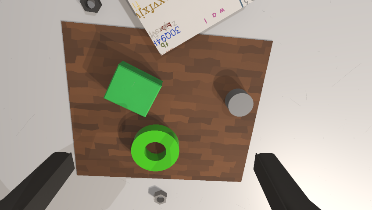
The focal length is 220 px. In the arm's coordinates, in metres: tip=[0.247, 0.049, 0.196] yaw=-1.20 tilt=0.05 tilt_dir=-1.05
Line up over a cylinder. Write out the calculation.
Cylinder: at (239, 102)
Where the gripper would land: (170, 72)
Error right in the picture ≈ 0.092 m
Error up in the picture ≈ -0.037 m
Picture right, in the arm's axes = (cos(yaw), sin(yaw)) = (cos(-1.20), sin(-1.20)) = (0.362, -0.932)
Picture up, in the arm's axes = (-sin(yaw), cos(yaw)) = (0.932, 0.362)
Move = error right × picture right + error up × picture up = 0.092 × (0.362, -0.932) + (-0.037) × (0.932, 0.362) = (-0.001, -0.099) m
Goal = tip + move = (0.247, 0.049) + (-0.001, -0.099) = (0.246, -0.050) m
Length of the move = √((-0.001)² + (-0.099)²) = 0.099 m
Already lined up (within 0.02 m)? 0.099 ≥ 0.02, so no
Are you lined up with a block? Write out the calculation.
Block: at (133, 89)
Where the gripper would land: (170, 72)
Error right in the picture ≈ -0.046 m
Error up in the picture ≈ -0.015 m
Picture right, in the arm's axes = (cos(yaw), sin(yaw)) = (cos(-1.20), sin(-1.20)) = (0.362, -0.932)
Picture up, in the arm's axes = (-sin(yaw), cos(yaw)) = (0.932, 0.362)
Move = error right × picture right + error up × picture up = -0.046 × (0.362, -0.932) + (-0.015) × (0.932, 0.362) = (-0.031, 0.037) m
Goal = tip + move = (0.247, 0.049) + (-0.031, 0.037) = (0.216, 0.086) m
Length of the move = √((-0.031)² + 0.037²) = 0.048 m
Lined up (within 0.02 m)? 0.048 ≥ 0.02, so no
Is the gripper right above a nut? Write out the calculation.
Nut: at (89, 9)
Where the gripper would land: (170, 72)
Error right in the picture ≈ -0.092 m
Error up in the picture ≈ 0.075 m
Picture right, in the arm's axes = (cos(yaw), sin(yaw)) = (cos(-1.20), sin(-1.20)) = (0.362, -0.932)
Picture up, in the arm's axes = (-sin(yaw), cos(yaw)) = (0.932, 0.362)
Move = error right × picture right + error up × picture up = -0.092 × (0.362, -0.932) + 0.075 × (0.932, 0.362) = (0.037, 0.113) m
Goal = tip + move = (0.247, 0.049) + (0.037, 0.113) = (0.284, 0.162) m
Length of the move = √(0.037² + 0.113²) = 0.119 m
Lined up (within 0.02 m)? 0.119 ≥ 0.02, so no
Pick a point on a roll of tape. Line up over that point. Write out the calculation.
Roll of tape: at (151, 158)
Where the gripper would land: (170, 72)
Error right in the picture ≈ -0.029 m
Error up in the picture ≈ -0.127 m
Picture right, in the arm's axes = (cos(yaw), sin(yaw)) = (cos(-1.20), sin(-1.20)) = (0.362, -0.932)
Picture up, in the arm's axes = (-sin(yaw), cos(yaw)) = (0.932, 0.362)
Move = error right × picture right + error up × picture up = -0.029 × (0.362, -0.932) + (-0.127) × (0.932, 0.362) = (-0.129, -0.019) m
Goal = tip + move = (0.247, 0.049) + (-0.129, -0.019) = (0.118, 0.030) m
Length of the move = √((-0.129)² + (-0.019)²) = 0.130 m
Already lined up (within 0.02 m)? 0.130 ≥ 0.02, so no
